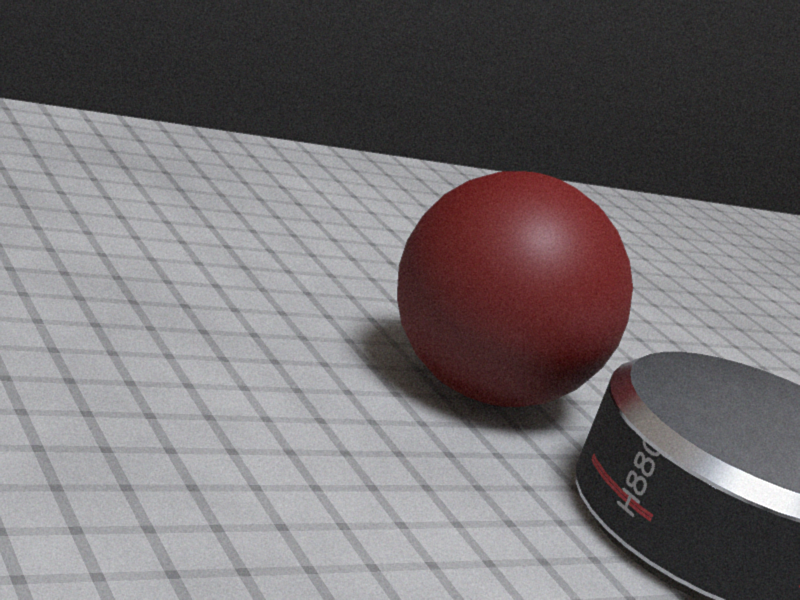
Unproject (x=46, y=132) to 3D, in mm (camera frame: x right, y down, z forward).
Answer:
(-127, -60, 509)

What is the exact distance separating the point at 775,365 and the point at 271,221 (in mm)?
190

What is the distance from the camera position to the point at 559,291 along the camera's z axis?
0.370 m

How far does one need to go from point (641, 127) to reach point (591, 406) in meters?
0.406

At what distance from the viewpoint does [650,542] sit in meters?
0.339

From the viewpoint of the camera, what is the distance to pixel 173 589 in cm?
28.0

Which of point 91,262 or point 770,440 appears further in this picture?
point 91,262

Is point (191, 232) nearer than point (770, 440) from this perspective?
No

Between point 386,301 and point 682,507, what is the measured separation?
5.95 inches

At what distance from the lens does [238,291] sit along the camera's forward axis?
0.428 metres

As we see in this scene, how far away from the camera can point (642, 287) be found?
554 mm

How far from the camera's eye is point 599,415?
36.5 cm

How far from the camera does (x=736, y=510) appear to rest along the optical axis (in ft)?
1.072

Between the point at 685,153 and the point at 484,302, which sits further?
the point at 685,153

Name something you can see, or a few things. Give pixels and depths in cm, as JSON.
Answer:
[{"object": "ball", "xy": [514, 289], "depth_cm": 36.9}]

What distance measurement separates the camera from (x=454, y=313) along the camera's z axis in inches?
14.76

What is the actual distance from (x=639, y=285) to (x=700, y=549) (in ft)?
0.766

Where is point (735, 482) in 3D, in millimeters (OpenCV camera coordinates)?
(78, 42, 327)
